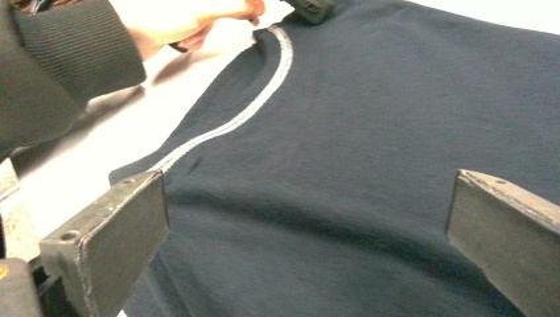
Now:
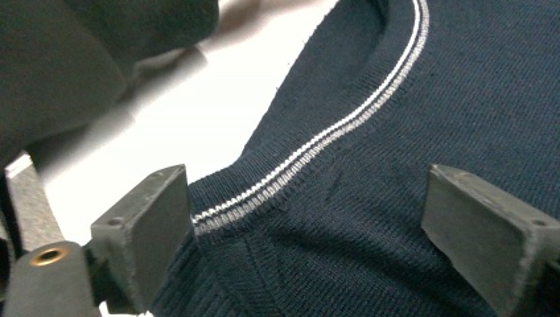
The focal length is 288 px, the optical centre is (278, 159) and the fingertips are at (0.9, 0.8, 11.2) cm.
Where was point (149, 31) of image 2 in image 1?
[95, 79]
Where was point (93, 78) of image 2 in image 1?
[56, 110]
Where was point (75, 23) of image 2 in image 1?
[45, 76]
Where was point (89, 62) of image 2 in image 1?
[53, 99]
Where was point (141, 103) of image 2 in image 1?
[97, 124]
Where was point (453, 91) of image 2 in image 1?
[293, 111]
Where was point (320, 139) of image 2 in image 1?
[196, 141]
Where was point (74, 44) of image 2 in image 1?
[43, 88]
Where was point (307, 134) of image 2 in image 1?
[191, 138]
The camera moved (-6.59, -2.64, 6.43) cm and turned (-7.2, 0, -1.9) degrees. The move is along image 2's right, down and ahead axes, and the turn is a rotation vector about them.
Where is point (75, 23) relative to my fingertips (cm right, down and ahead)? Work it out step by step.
Same point in image 1: (45, 76)
Lens distortion: small, but there's too little parallax to triangulate reliably
Depth by eye ≈ 11.8 cm
Right of the camera = (x - centre x) · depth / focal length = (75 - 278) · 11.8 / 288 = -8.3 cm
Down from the camera = (y - centre y) · depth / focal length = (23 - 159) · 11.8 / 288 = -5.6 cm
Offset = (right, down, depth) - fingertips = (-8.3, -5.6, 11.8) - (0.9, 0.8, 11.2) = (-9.2, -6.4, 0.6) cm
If I closed now, would that point be between the fingertips? no
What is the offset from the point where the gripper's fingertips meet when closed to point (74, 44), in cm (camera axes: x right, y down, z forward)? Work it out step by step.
Same point in image 1: (43, 88)
Lens distortion: small, but there's too little parallax to triangulate reliably
Depth by eye ≈ 12.2 cm
Right of the camera ≈ -8.8 cm
Down from the camera ≈ -4.9 cm
Offset = (right, down, depth) - fingertips = (-8.8, -4.9, 12.2) - (0.9, 0.8, 11.2) = (-9.7, -5.7, 1.0) cm
If I closed now, would that point be between the fingertips? no
